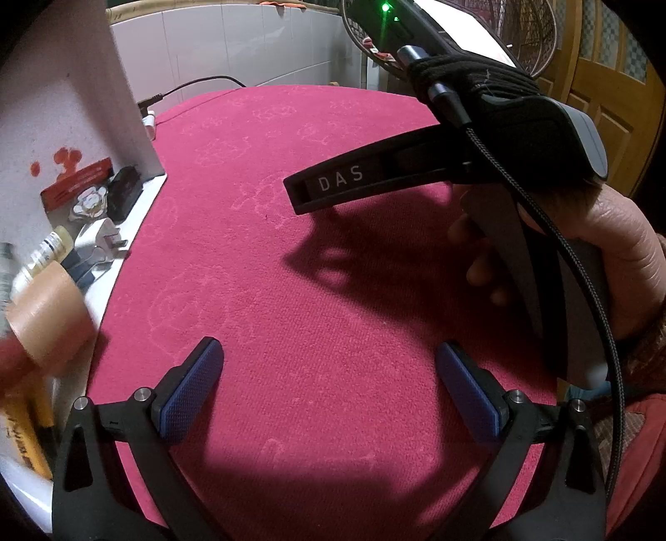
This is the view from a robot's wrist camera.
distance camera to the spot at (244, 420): 9.3 centimetres
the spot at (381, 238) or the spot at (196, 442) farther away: the spot at (381, 238)
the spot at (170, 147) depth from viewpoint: 24.6 centimetres
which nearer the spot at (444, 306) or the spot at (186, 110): the spot at (444, 306)
